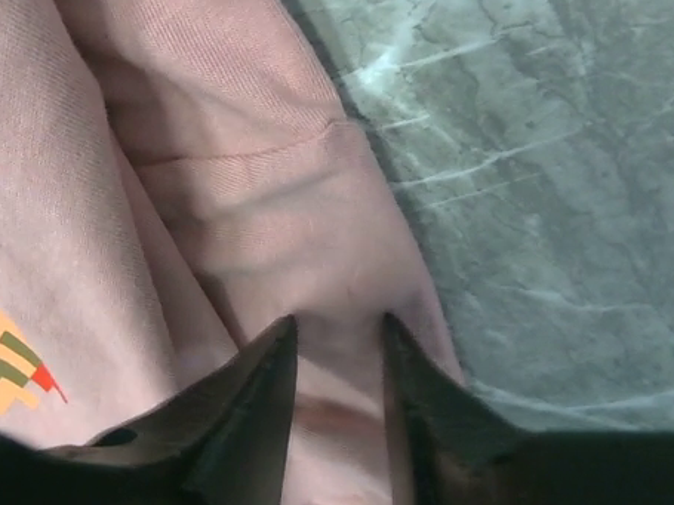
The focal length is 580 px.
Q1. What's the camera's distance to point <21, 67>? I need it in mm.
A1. 95 mm

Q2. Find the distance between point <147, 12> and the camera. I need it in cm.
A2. 10.5 cm

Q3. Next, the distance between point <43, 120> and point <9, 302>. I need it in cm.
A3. 4.5 cm

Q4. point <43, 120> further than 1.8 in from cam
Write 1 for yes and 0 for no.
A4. 1

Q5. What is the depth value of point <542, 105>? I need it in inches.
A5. 4.4 in

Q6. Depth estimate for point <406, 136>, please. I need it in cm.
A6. 12.1 cm

